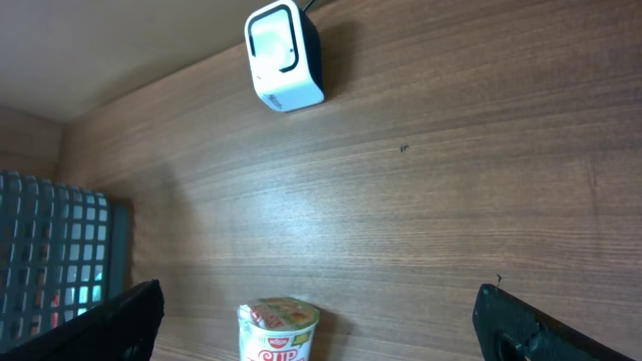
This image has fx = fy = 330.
In the gripper's frame of reference, is the cup noodle up or down from the jaws' axis, and how much?
Options: down 8.9 inches | up 8.9 inches
Answer: down 8.9 inches
From where this photo was taken, how far away is the cup noodle?
Options: 3.6 inches | 7.2 inches | 14.5 inches
Answer: 14.5 inches
left or right to line up w/ the cup noodle?
Options: left | right
Answer: left
